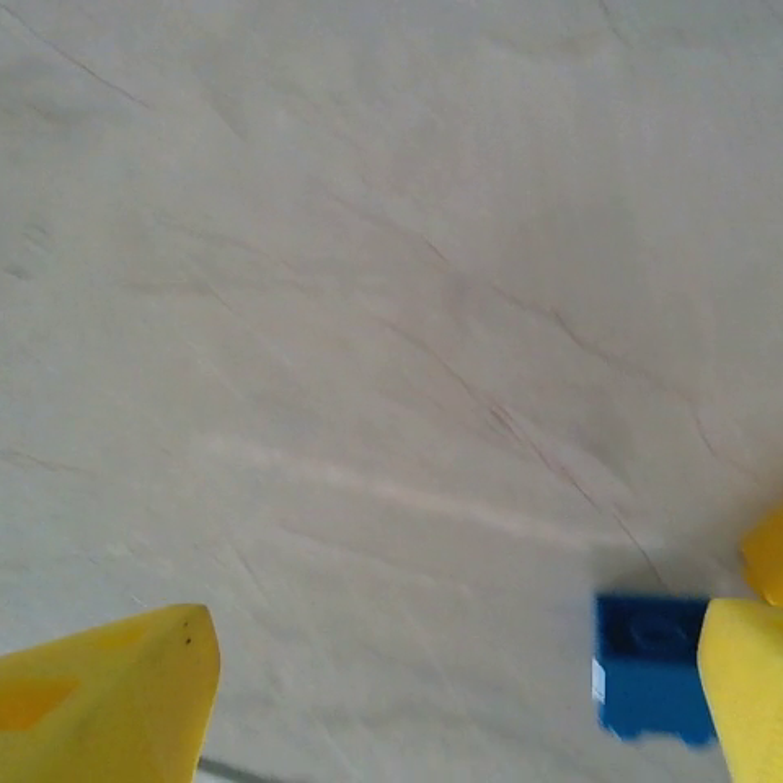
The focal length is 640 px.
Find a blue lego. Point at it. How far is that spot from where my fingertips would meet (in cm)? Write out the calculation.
Where the fingertips would meet: at (456, 635), depth ≈ 9.3 cm
Blue lego: at (648, 661), depth ≈ 15.3 cm
Ahead = object depth - fingertip depth = 15.3 - 9.3 = 6.0 cm
Right of the fingertips ≈ 4.7 cm
Down from the fingertips ≈ 2.9 cm
Distance = √(ahead² + right² + down²) = √(6.0² + 4.7² + 2.9²) = 8.2 cm
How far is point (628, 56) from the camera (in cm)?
14.8
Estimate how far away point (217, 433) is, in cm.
19.1
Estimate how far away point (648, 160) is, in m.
0.152
